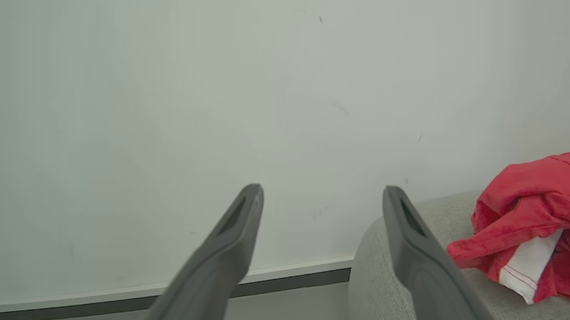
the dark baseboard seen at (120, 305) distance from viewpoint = 0.775 metres.
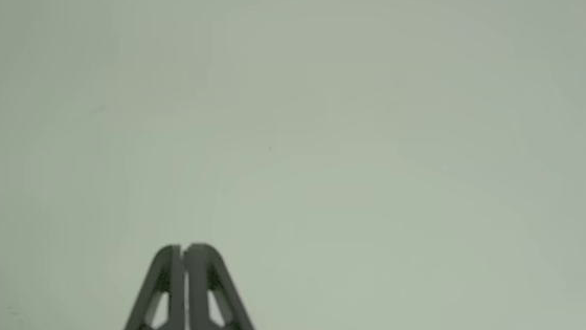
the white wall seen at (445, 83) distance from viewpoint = 0.740 metres.
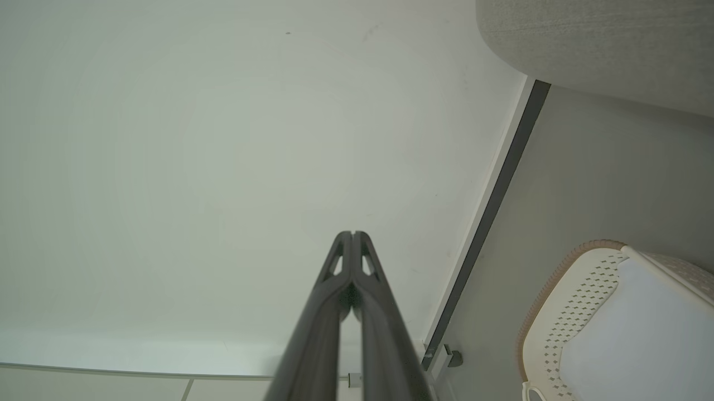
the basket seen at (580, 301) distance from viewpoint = 0.436 metres.
